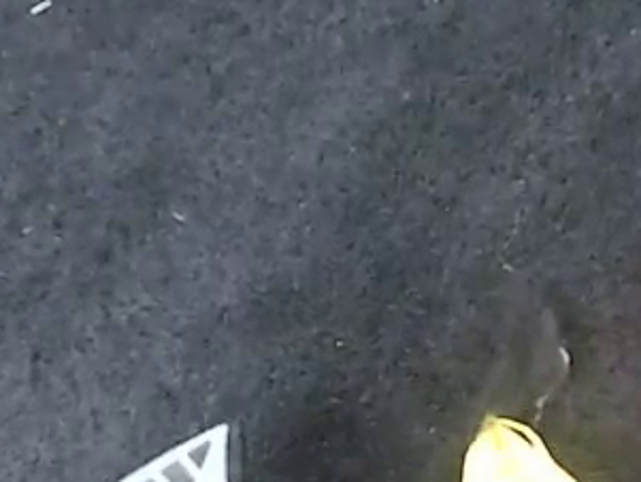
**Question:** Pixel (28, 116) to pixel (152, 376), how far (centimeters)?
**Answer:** 4.0 centimeters

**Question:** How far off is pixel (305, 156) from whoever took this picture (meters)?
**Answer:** 0.135 meters

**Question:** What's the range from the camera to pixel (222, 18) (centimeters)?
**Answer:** 13.6 centimeters

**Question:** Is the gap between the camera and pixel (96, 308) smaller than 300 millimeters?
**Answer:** yes

